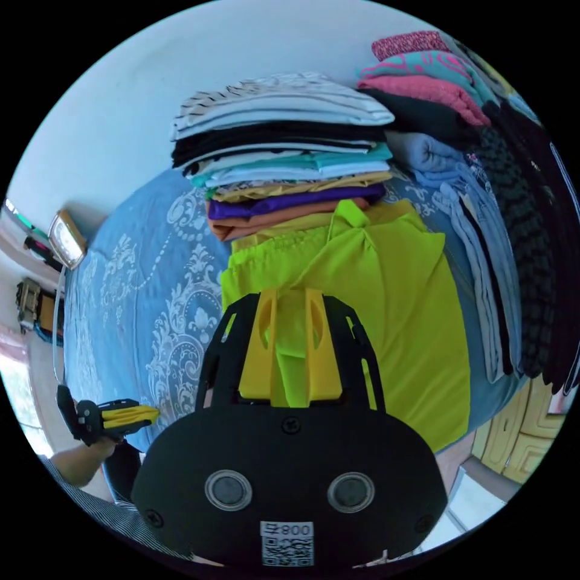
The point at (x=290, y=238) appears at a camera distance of 37.5 cm.
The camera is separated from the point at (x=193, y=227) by 53.1 cm.
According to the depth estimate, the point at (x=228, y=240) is 48.4 cm from the camera.
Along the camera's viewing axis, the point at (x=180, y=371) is 40.0 cm out.
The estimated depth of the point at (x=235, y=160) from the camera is 28.5 cm.
